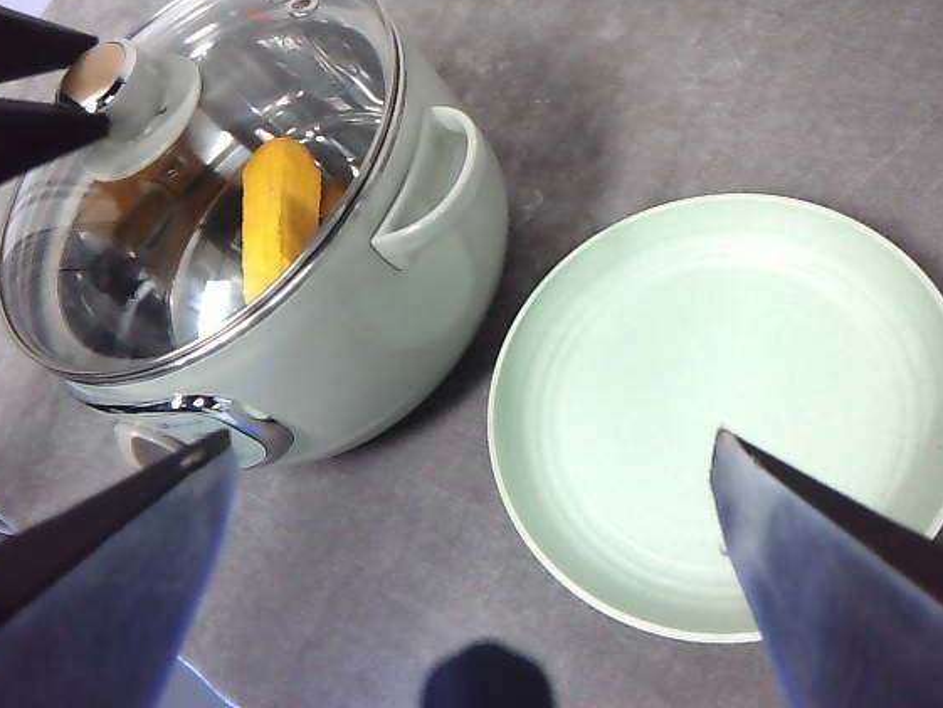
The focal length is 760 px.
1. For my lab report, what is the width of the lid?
Width-wise, the lid comes in at 5.1 inches.
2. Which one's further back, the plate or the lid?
Between the plate and the lid, the more distant from the lens is the lid.
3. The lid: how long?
The longest measurement of the lid is around 9.1 inches.
